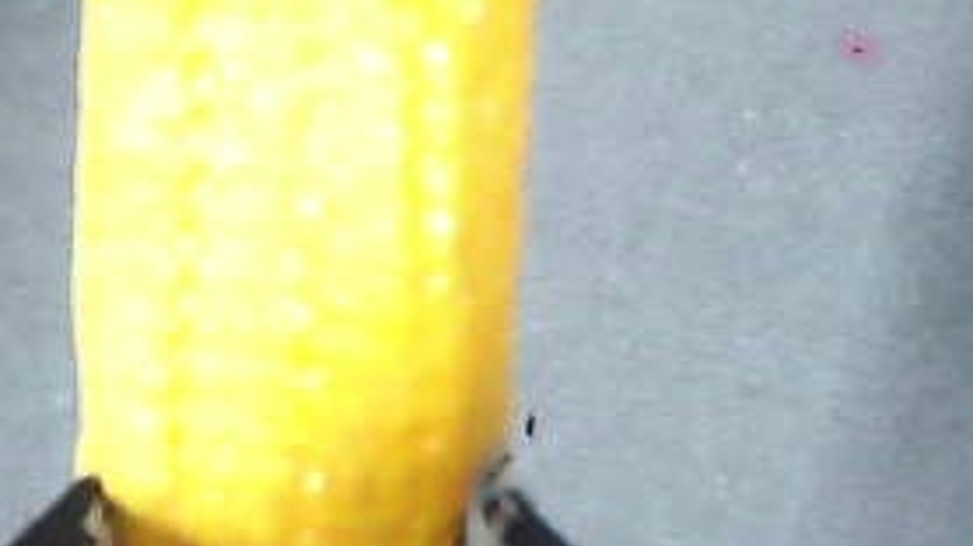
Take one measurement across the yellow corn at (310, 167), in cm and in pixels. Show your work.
Actual size ≈ 3.5 cm
Edge pixels: (79, 164), (523, 171)
Size in the image = √((523 − 79)² + (171 − 164)²) = 444 px
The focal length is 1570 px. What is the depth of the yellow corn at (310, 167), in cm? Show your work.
Depth = focal length × actual size ÷ size in the image = 1570 × 3.5 ÷ 444 = 12.4 cm
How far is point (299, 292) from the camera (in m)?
0.118
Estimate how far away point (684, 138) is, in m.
0.411
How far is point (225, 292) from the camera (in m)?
0.119
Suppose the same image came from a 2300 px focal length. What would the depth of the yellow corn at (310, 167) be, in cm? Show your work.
Depth = focal length × actual size ÷ size in the image = 2300 × 3.5 ÷ 444 = 18.1 cm
